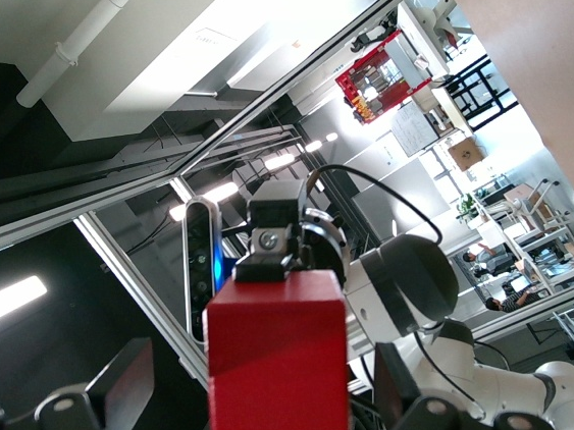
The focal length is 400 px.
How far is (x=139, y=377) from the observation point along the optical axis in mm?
137

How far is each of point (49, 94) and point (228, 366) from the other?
3507mm

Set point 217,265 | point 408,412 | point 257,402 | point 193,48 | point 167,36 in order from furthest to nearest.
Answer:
point 193,48, point 167,36, point 217,265, point 257,402, point 408,412

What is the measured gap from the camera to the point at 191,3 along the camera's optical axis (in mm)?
2563

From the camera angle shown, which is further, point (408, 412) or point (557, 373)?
point (557, 373)

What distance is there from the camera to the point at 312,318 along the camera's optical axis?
0.133 metres

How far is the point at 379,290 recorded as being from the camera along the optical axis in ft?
1.452

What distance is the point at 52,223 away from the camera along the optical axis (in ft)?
3.275

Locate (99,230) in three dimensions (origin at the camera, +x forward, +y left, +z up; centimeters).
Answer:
(109.0, 51.6, -4.3)

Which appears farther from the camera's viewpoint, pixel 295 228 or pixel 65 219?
pixel 65 219

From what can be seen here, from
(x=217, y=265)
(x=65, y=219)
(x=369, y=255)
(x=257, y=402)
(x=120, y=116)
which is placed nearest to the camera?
(x=257, y=402)

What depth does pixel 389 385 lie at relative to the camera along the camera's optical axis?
122 millimetres

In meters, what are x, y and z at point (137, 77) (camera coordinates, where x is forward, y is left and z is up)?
(2.822, 1.076, 0.987)

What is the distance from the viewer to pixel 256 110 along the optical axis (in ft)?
4.888

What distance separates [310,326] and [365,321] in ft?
1.079

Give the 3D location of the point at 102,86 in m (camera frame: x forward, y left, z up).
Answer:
(2.881, 1.352, 0.947)

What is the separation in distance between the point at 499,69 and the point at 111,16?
2415 mm

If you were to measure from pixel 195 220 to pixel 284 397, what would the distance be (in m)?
0.190

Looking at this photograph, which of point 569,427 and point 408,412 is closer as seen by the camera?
point 408,412

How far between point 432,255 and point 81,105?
3.174 m

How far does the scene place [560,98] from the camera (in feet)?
2.977

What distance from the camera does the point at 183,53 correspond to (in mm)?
2920

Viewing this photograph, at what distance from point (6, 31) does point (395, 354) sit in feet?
11.129
